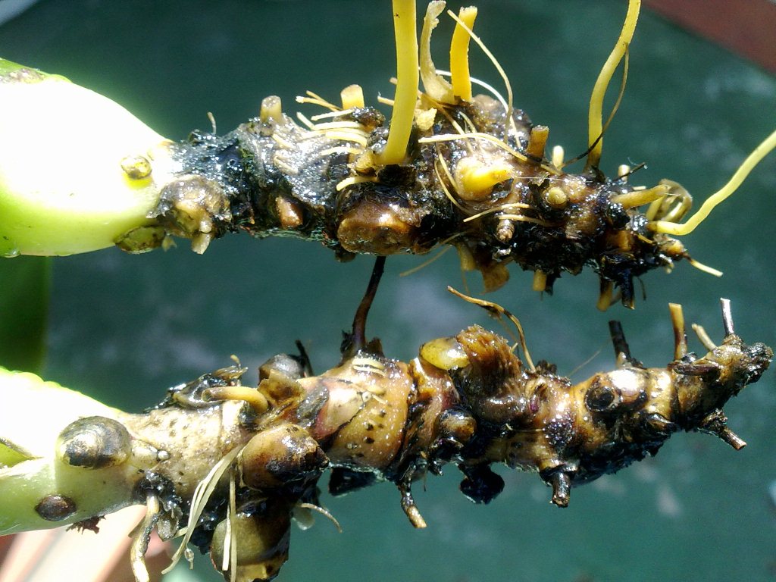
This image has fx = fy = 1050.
The length of the yellow aerial root seen at [461, 54] is about 2 centimeters.
The distance from the camera to the yellow aerial root seen at [461, 54] comes out to 22 centimeters.
